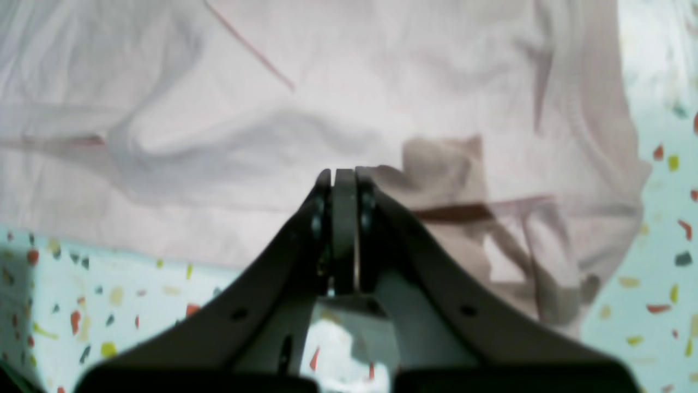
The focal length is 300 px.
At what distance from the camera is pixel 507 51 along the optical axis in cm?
18.3

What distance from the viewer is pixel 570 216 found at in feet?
0.54

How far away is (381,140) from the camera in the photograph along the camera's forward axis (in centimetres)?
18.4

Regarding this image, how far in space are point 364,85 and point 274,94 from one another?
0.06m

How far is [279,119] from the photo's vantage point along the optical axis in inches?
7.43

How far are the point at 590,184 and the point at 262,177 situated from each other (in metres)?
0.19

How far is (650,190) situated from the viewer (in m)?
0.16

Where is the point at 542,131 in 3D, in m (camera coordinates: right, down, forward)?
(0.115, -0.039, 0.178)

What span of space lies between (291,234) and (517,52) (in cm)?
18.5

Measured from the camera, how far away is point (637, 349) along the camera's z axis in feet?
0.52

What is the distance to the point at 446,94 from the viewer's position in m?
0.18

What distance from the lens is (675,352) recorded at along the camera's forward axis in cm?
15.5

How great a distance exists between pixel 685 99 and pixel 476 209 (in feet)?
0.43

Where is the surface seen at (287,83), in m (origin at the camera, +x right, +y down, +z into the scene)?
(-0.040, -0.074, 0.193)

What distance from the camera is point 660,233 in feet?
0.53

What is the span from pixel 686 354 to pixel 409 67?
0.721 feet

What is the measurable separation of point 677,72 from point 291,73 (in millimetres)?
227

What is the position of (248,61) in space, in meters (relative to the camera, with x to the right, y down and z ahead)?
(-0.067, -0.089, 0.197)
